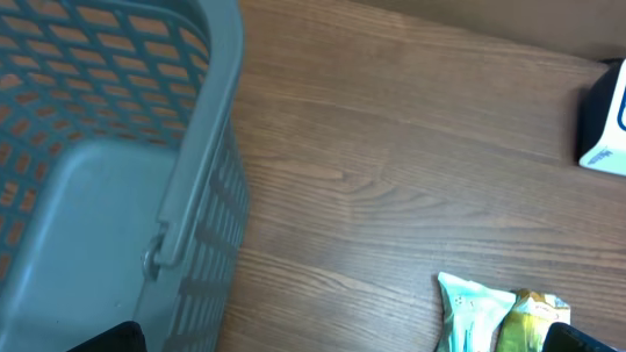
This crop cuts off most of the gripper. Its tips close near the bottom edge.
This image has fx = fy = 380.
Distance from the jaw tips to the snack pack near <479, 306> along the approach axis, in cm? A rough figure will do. about 26 centimetres
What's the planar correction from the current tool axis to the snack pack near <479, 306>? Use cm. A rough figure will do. right 16 centimetres, then down 20 centimetres
